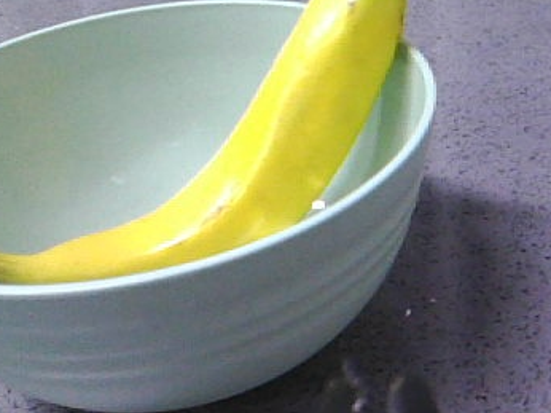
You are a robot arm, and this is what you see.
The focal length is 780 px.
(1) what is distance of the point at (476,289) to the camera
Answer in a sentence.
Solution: The depth is 0.310 m.
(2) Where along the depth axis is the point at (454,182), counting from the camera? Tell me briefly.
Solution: 0.378 m, roughly.
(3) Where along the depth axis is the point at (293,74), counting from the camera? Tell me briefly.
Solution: 0.285 m, roughly.
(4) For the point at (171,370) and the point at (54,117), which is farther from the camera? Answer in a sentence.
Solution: It's the point at (54,117).
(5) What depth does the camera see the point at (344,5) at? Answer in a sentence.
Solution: I'd say 0.274 m.
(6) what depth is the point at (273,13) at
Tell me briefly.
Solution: 0.338 m.
